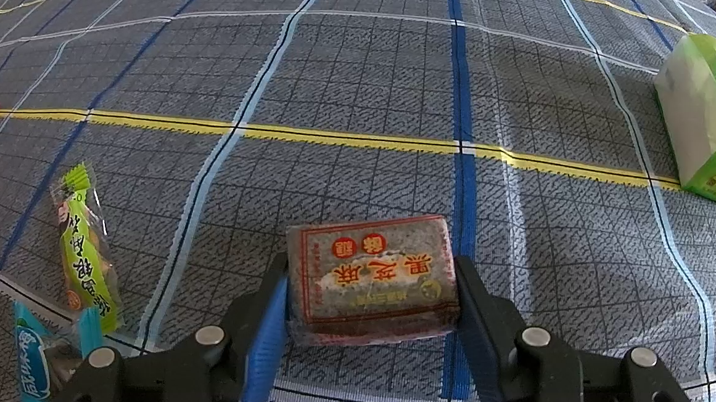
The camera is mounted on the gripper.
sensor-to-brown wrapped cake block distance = 0.103 metres
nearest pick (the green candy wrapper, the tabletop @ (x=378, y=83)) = the green candy wrapper
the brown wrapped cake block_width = 0.047 metres
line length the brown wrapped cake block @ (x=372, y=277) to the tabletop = 0.115 metres
